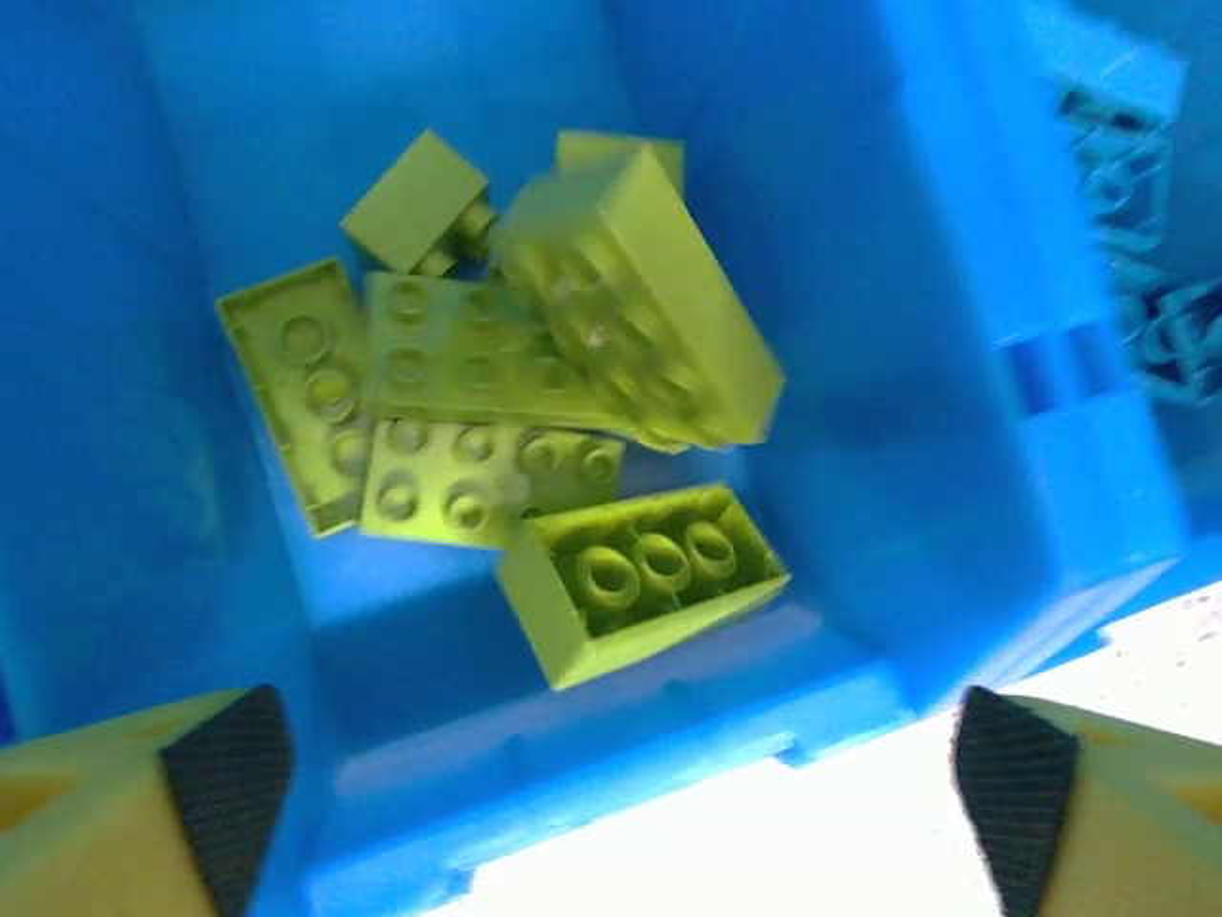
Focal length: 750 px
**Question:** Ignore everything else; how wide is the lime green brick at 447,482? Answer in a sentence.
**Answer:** A gripper closing on the lime green brick at 447,482 needs an opening of about 2.9cm.

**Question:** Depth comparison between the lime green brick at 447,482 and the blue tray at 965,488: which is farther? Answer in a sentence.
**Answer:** Between the blue tray at 965,488 and the lime green brick at 447,482, the one that lies farther from the camera is the lime green brick.

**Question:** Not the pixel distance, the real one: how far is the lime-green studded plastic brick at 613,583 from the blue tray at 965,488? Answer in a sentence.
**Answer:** The segment joining the lime-green studded plastic brick at 613,583 and the blue tray at 965,488 has a length of 7.0cm.

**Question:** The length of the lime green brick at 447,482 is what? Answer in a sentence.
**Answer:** The longest visible dimension of the lime green brick at 447,482 is 5.8cm.

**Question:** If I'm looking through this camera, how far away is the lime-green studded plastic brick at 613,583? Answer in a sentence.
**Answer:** The distance from the camera to the lime-green studded plastic brick at 613,583 is 15.5cm.

